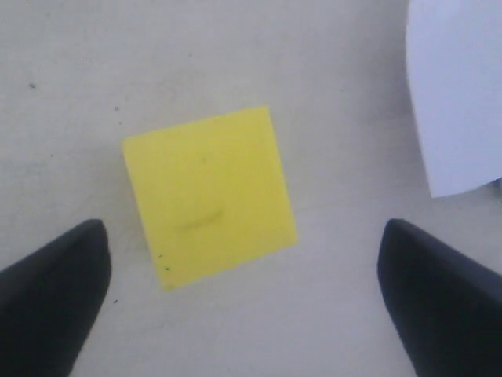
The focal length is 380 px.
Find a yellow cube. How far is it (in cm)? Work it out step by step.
Location: (208, 178)
Endpoints: (193, 122), (230, 268)
Apparent span = sqrt((230 - 193)^2 + (268 - 122)^2) = 151 px
Physical span ≈ 5.9 cm
Distance from the camera = focal length * physical span / apparent span = 380 * 5.9 / 151 = 14.8 cm
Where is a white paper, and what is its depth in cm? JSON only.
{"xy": [453, 38], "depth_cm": 21.3}
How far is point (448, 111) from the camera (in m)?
0.215
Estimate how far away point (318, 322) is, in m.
0.228
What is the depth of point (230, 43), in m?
0.213
